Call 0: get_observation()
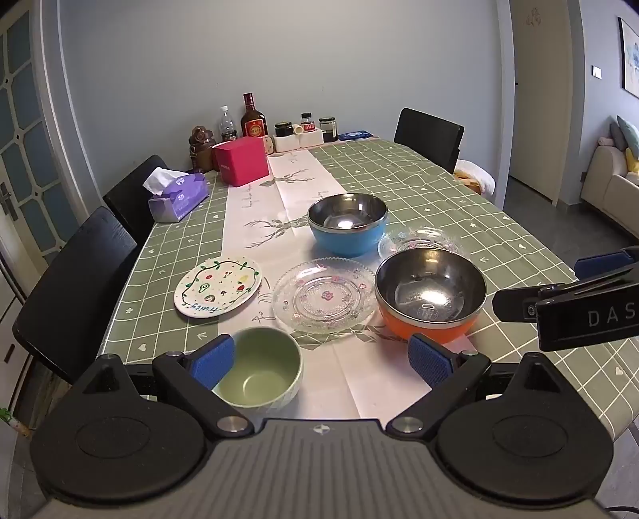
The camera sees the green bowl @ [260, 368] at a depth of 12 inches.
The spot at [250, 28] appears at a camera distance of 33 inches.
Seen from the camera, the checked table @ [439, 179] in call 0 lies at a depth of 27 inches.
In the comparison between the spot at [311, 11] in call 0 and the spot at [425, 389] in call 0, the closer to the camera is the spot at [425, 389] in call 0.
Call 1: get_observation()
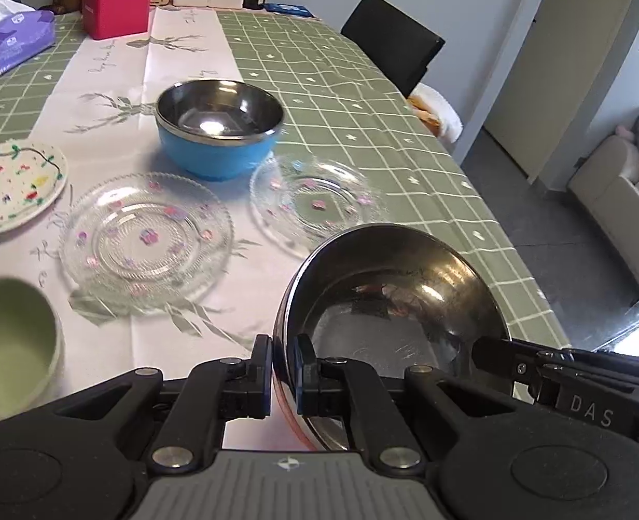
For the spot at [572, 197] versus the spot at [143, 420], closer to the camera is the spot at [143, 420].
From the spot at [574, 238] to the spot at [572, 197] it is 17 inches.
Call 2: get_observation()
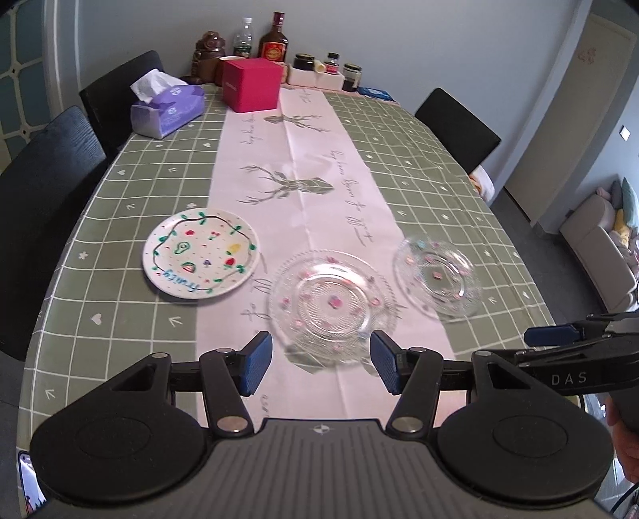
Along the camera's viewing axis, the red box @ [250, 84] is 23 inches out.
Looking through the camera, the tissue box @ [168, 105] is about 19 inches away.
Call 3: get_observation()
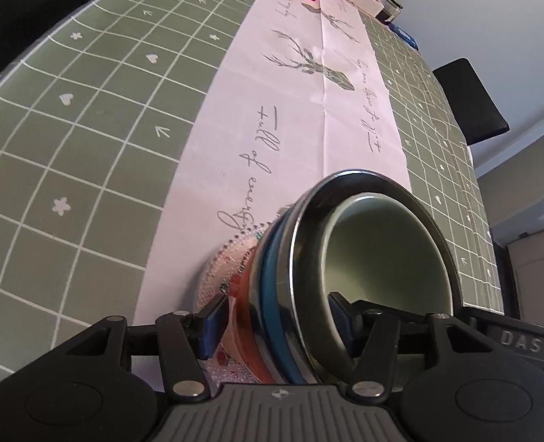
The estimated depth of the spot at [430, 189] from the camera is 17 inches.
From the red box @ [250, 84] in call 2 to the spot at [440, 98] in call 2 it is 25 inches.
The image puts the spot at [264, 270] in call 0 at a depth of 19 inches.
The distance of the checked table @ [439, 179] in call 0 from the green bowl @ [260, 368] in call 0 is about 25 inches.
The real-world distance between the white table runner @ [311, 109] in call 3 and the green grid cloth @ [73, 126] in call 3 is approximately 11 inches.
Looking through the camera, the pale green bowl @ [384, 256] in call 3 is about 7 inches away.
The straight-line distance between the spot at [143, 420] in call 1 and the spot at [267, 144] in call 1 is 12 inches.
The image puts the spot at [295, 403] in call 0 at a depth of 11 inches.
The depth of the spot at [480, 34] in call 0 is 38 inches.
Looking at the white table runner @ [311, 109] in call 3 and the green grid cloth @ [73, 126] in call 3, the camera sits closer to the green grid cloth.
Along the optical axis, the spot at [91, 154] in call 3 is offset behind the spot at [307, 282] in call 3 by 4 inches.
